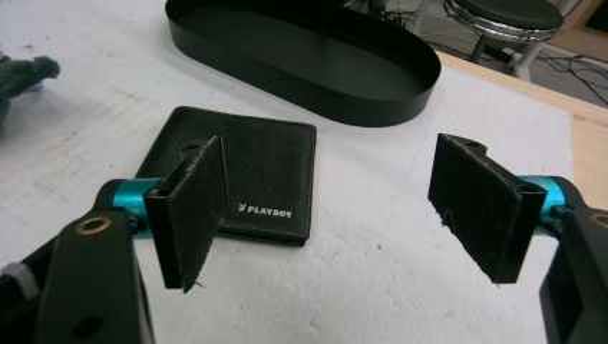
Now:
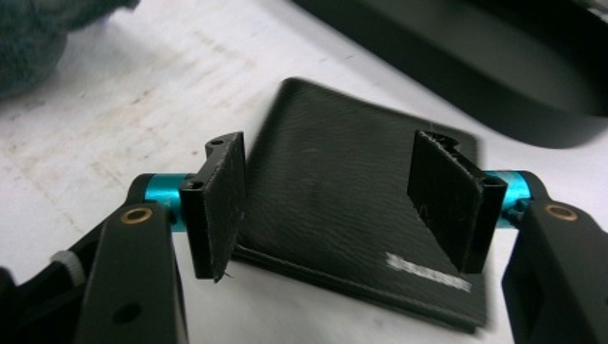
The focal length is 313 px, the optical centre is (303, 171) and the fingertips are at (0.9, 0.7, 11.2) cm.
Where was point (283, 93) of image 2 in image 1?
[172, 118]
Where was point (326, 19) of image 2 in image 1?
[212, 64]
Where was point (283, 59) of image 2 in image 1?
[179, 96]
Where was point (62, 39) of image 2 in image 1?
[6, 103]
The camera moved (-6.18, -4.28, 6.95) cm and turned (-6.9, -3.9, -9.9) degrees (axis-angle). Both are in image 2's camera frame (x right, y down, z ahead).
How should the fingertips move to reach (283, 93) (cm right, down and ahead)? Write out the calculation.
Same point in image 1: (172, 118)
Lens distortion: small
Corrected for the turn = (172, 118) rotated by (6.9, 3.9, 9.9) degrees = (207, 60)
Shift in x = 207 - 283 = -76 px
Pixels from centre = 207 - 303 = -96 px
Depth = (focal length · move right - pixels from centre · move ahead) / shift = (313 · (-6.18) - (-96) · 6.95) / (-76) = (-1934.34 - (-667.2)) / (-76) = -1267.14 / (-76) = 16.7 cm
Right of the camera = (x - centre x) · depth / focal length = (283 - 303) · 16.7 / 313 = -1.1 cm
Down from the camera = (y - centre y) · depth / focal length = (93 - 171) · 16.7 / 313 = -4.2 cm
Offset = (right, down, depth) - fingertips = (-1.1, -4.2, 16.7) - (0.9, 0.7, 11.2) = (-2.0, -4.9, 5.5) cm
Would the fingertips close on that exact spot? no
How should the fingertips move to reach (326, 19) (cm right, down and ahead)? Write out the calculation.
Same point in image 1: (212, 64)
Lens distortion: small
Corrected for the turn = (212, 64) rotated by (6.9, 3.9, 9.9) degrees = (254, 9)
Shift in x = 254 - 326 = -72 px
Pixels from centre = 254 - 303 = -49 px
Depth = (focal length · move right - pixels from centre · move ahead) / shift = (313 · (-6.18) - (-49) · 6.95) / (-72) = (-1934.34 - (-340.55)) / (-72) = -1593.79 / (-72) = 22.1 cm
Right of the camera = (x - centre x) · depth / focal length = (326 - 303) · 22.1 / 313 = 1.6 cm
Down from the camera = (y - centre y) · depth / focal length = (19 - 171) · 22.1 / 313 = -10.7 cm
Offset = (right, down, depth) - fingertips = (1.6, -10.7, 22.1) - (0.9, 0.7, 11.2) = (0.7, -11.4, 10.9) cm
Would the fingertips close on that exact spot? no
